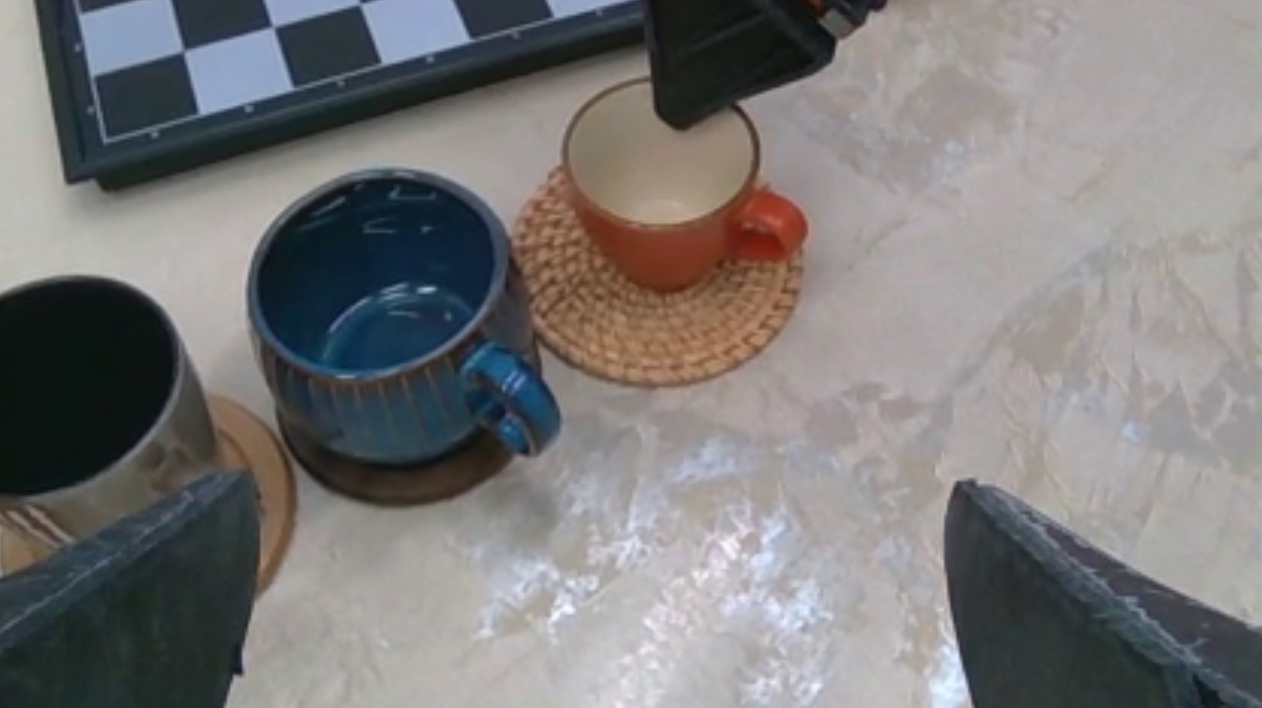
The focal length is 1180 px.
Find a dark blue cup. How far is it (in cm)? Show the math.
Location: (391, 322)
Edge pixels: (353, 178), (429, 461)
Size in the image = sqrt((429 - 353)**2 + (461 - 178)**2) = 293 px
Real size ~ 9.1 cm
Distance = focal length * real size / size in the image = 1180 * 9.1 / 293 = 36.6 cm
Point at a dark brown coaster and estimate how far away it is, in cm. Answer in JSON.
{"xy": [425, 485], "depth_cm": 38.0}
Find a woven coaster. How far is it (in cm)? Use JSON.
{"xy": [627, 334], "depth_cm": 41.4}
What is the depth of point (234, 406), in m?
0.392
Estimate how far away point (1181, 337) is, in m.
0.425
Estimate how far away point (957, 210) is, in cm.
45.4
